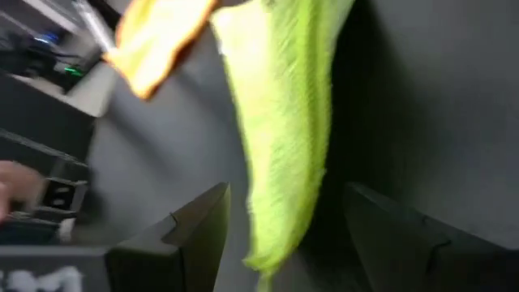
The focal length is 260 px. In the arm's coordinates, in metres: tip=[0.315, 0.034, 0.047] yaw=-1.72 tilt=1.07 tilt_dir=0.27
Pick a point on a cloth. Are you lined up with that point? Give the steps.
Cloth: pixel (279, 162)
Going straight down, the gripper lands at: (285, 191)
Gap right in the image ≈ 0.005 m, ignoring height (the point only appears left of the landing spot because of the viewpoint)
Gap up in the image ≈ 0.006 m
Image right, in the arm's axes = (cos(yaw), sin(yaw)) = (cos(-1.72), sin(-1.72)) = (-0.149, -0.989)
Image up, in the arm's axes = (-sin(yaw), cos(yaw)) = (0.989, -0.149)
Move = gap right × image right + gap up × image up = 0.005 × (-0.149, -0.989) + 0.006 × (0.989, -0.149) = (0.005, -0.006) m
Target = tip + move = (0.315, 0.034) + (0.005, -0.006) = (0.320, 0.028) m
Distance to move = √(0.005² + (-0.006)²) = 0.008 m
Lined up (within 0.02 m)? 0.008 < 0.02, so yes
